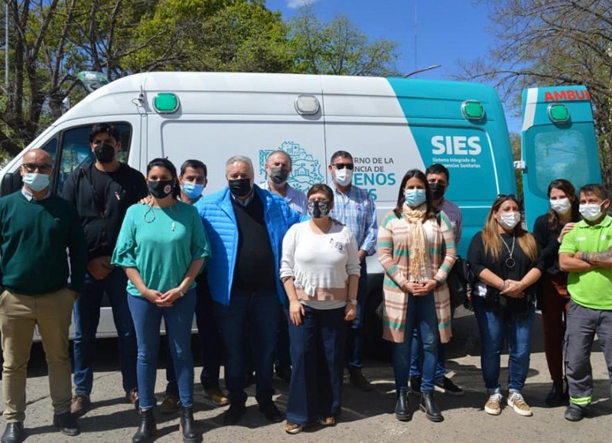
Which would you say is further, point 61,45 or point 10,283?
point 61,45

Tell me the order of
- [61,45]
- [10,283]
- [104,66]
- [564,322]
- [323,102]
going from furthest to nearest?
[104,66] → [61,45] → [323,102] → [564,322] → [10,283]

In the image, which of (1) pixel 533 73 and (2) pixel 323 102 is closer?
(2) pixel 323 102

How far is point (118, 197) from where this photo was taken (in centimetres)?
381

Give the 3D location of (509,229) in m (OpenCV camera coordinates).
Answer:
(1.52, 0.06, 3.87)

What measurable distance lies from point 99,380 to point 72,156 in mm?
2048

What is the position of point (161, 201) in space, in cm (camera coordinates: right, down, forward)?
(-97, -13, 348)

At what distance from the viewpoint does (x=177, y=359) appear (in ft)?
11.6

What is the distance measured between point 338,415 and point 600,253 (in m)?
2.21

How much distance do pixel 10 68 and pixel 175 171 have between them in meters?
12.0

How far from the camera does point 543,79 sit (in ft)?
44.4

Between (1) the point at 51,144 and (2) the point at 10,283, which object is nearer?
(2) the point at 10,283

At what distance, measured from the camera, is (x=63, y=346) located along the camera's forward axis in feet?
11.8

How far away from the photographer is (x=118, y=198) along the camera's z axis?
3.81 m

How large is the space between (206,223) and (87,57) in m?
14.4

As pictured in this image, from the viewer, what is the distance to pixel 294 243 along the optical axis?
354 cm

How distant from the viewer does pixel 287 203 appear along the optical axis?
4.07 m

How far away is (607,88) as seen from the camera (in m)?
12.4

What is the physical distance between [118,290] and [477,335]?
14.2 feet

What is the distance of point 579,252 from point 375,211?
1.79 metres

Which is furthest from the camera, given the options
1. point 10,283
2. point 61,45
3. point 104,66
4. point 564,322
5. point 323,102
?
point 104,66

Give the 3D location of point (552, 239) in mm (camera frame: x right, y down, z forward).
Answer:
(1941, 138, 4070)

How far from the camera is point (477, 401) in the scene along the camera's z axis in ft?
13.7
